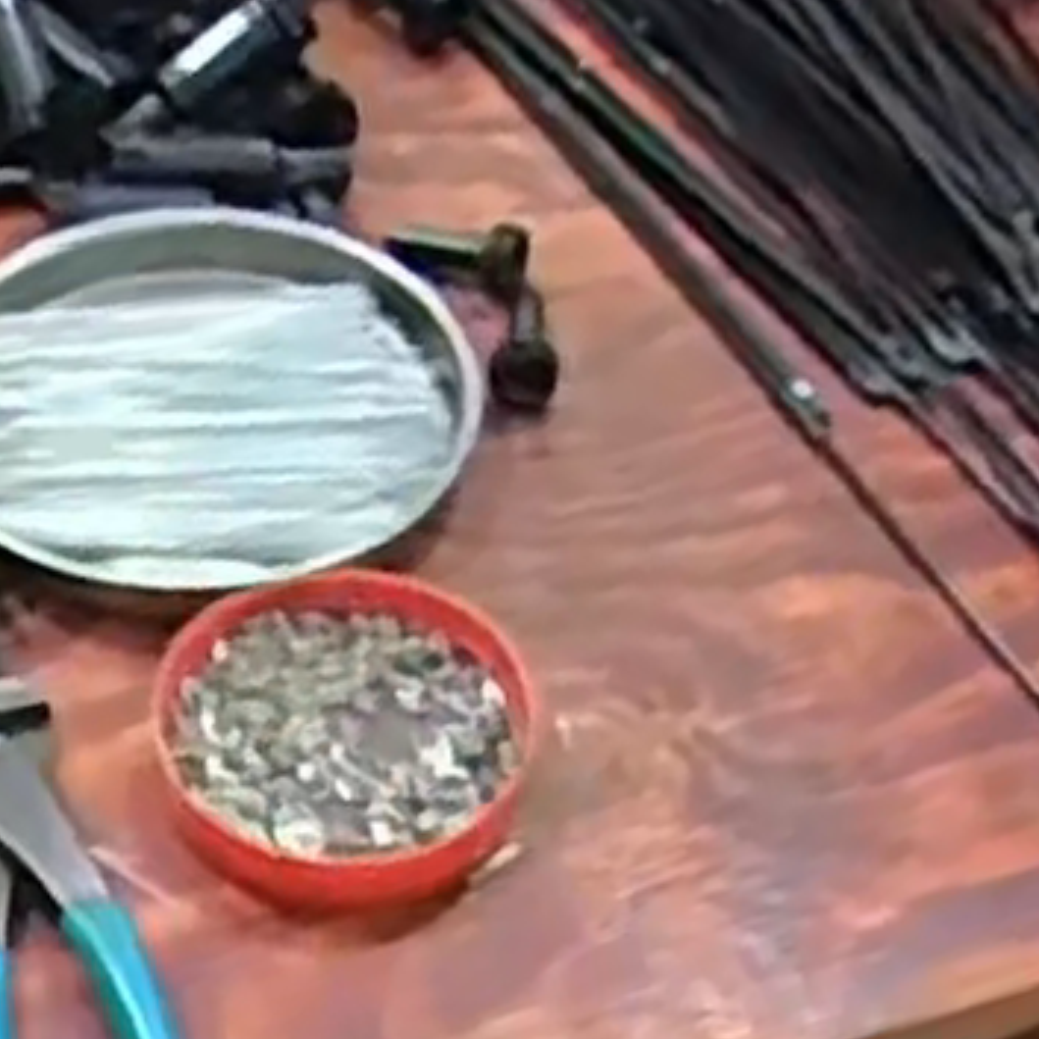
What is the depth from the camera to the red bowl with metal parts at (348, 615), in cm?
48.0
